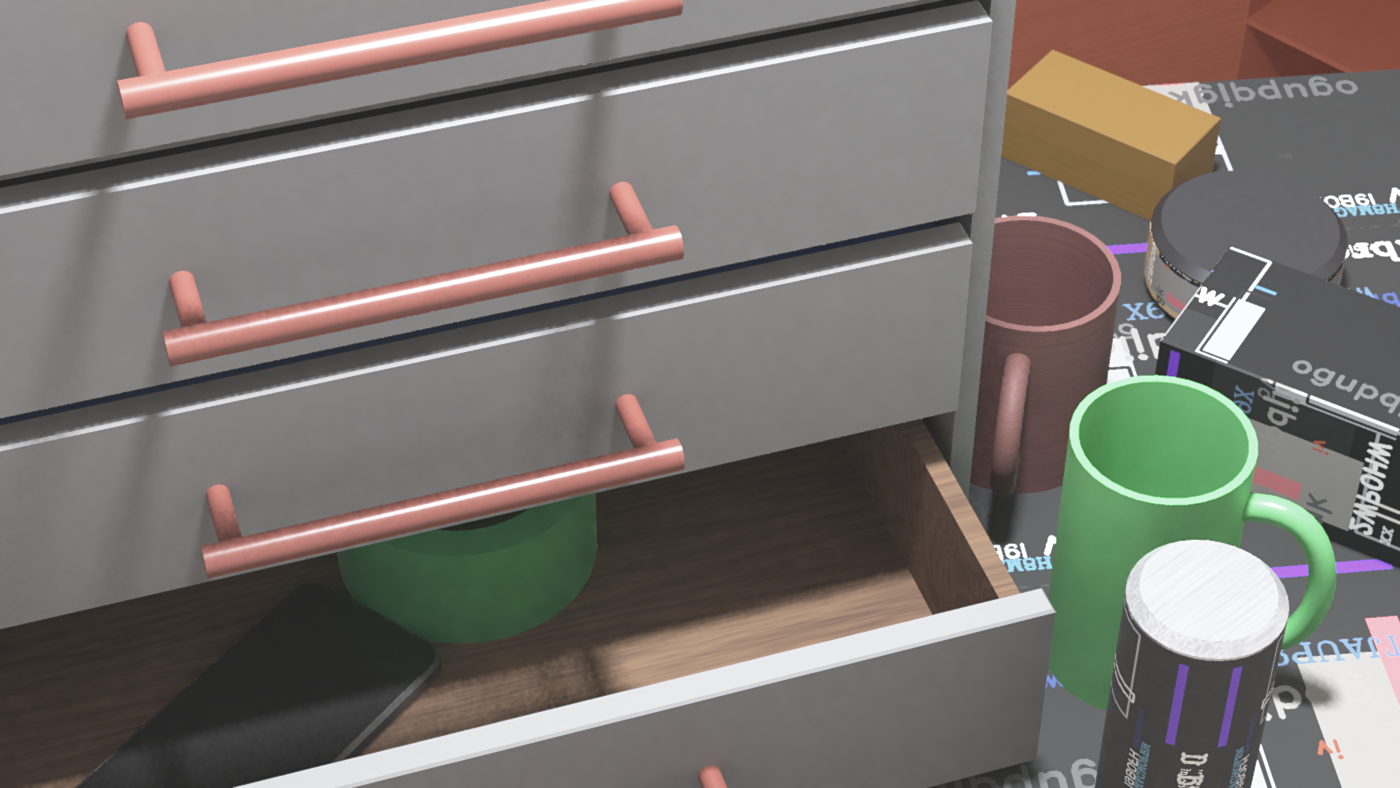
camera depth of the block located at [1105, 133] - 1225 millimeters
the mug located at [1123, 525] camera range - 958 millimeters
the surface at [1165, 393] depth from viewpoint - 995 millimeters
